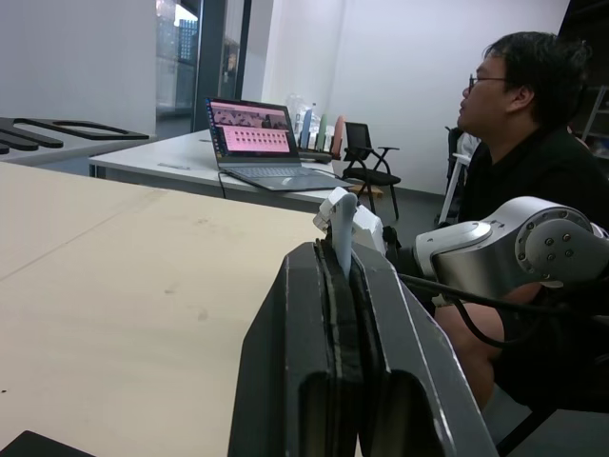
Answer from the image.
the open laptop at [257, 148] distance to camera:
47 in
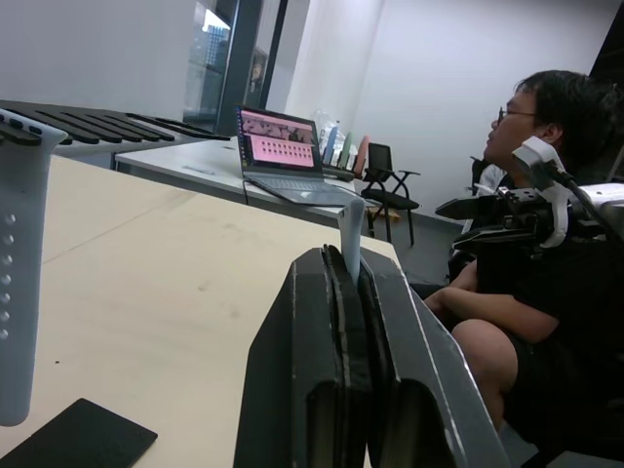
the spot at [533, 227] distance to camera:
15 in
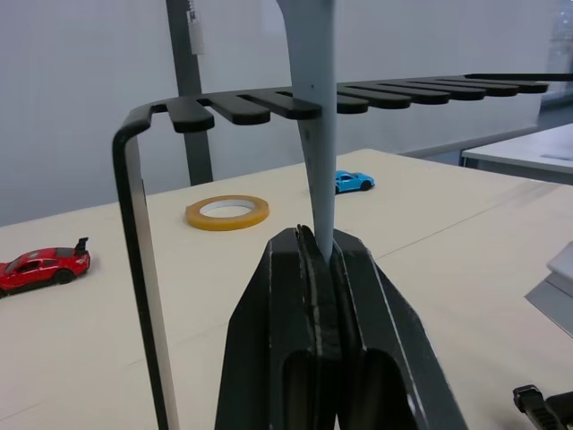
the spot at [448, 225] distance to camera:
17 in
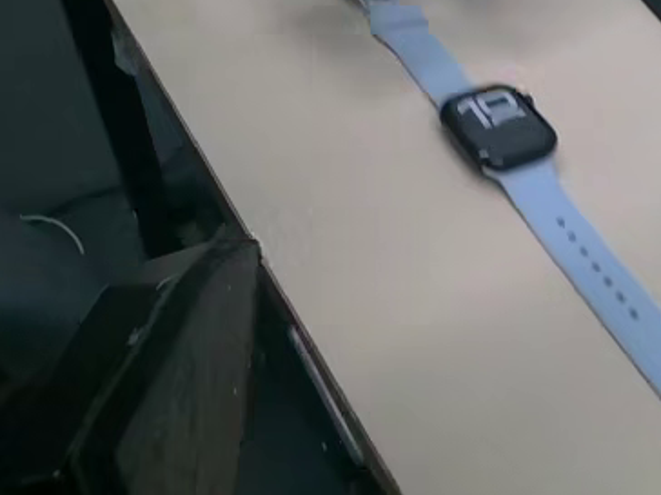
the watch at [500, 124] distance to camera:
10 in
